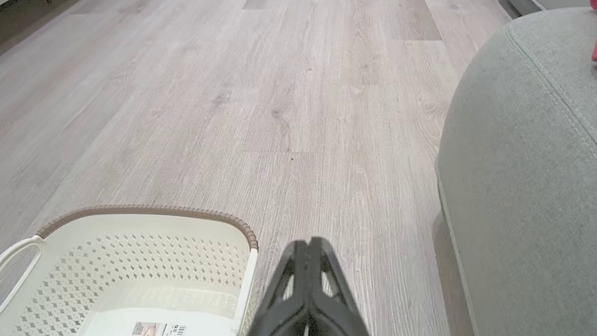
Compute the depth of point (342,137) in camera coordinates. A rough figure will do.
About 35 in from the camera.

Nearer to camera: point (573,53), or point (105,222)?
Point (573,53) is in front.

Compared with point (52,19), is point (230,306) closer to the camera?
Yes

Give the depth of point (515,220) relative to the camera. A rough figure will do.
Roughly 13 in.

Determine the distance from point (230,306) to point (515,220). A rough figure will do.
roughly 16 in

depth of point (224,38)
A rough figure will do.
I'd estimate 54 in.

